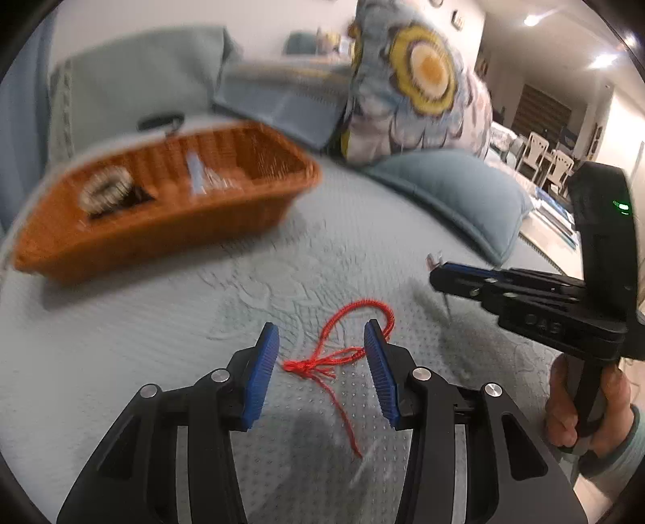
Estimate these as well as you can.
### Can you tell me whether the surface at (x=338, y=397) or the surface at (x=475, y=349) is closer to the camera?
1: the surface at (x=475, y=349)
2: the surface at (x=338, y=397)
2

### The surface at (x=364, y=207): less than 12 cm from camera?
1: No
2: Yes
1

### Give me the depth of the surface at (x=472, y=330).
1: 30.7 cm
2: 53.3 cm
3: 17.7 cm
3

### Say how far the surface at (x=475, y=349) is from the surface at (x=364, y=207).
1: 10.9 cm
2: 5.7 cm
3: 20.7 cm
3

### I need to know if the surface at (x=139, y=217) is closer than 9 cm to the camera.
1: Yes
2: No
2

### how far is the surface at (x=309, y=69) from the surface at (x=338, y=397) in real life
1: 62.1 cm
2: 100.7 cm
1

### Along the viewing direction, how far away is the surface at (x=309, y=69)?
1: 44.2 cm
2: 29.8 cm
1

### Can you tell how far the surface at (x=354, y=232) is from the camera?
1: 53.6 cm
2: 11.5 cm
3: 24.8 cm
3

